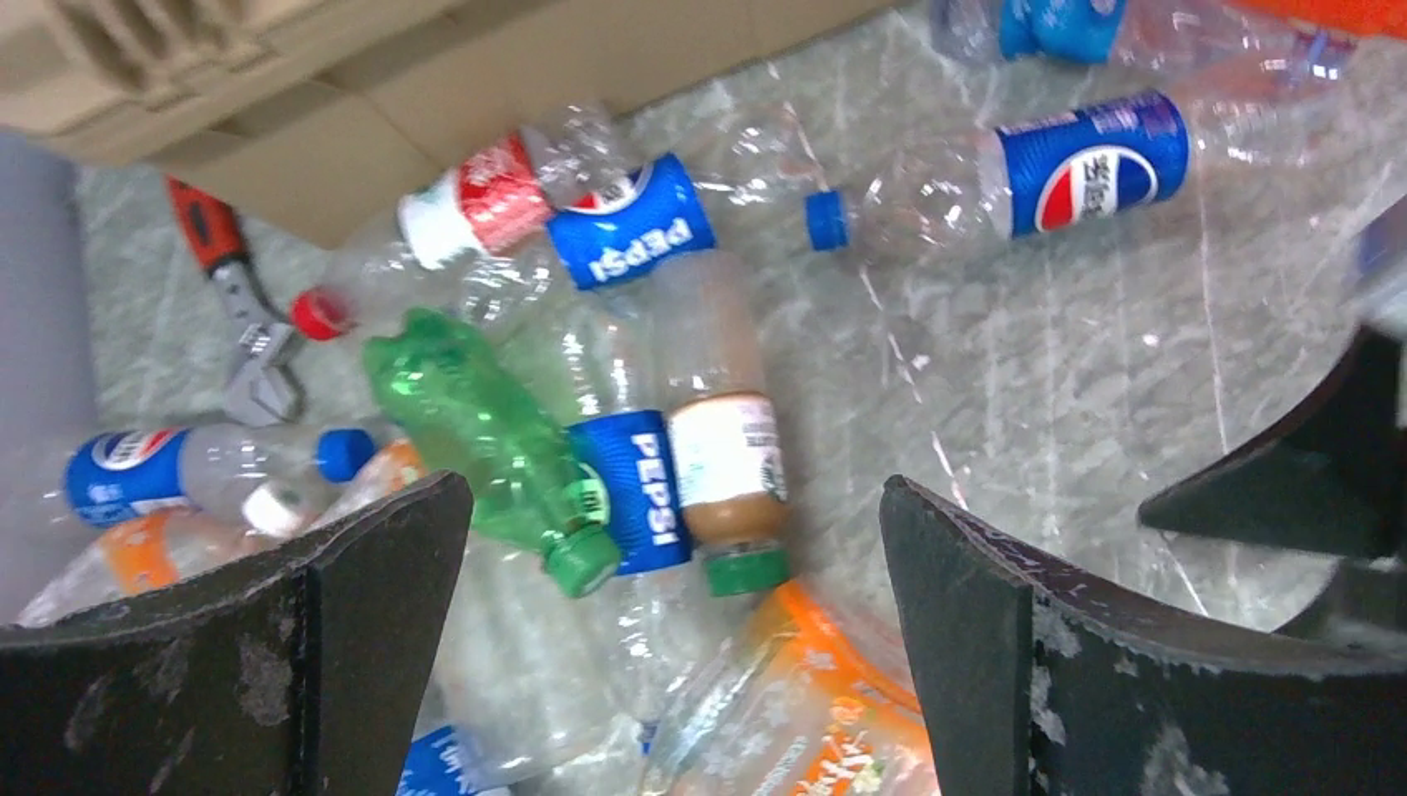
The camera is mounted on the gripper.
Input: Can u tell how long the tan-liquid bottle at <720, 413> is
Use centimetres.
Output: About 17 centimeters, I think.
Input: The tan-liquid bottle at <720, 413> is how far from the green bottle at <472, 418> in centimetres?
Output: Best guess: 12 centimeters.
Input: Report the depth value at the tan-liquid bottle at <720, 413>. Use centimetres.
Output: 34 centimeters, roughly.
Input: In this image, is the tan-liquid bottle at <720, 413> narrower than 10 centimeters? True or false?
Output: true
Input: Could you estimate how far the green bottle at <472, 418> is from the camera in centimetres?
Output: Somewhere near 33 centimeters.
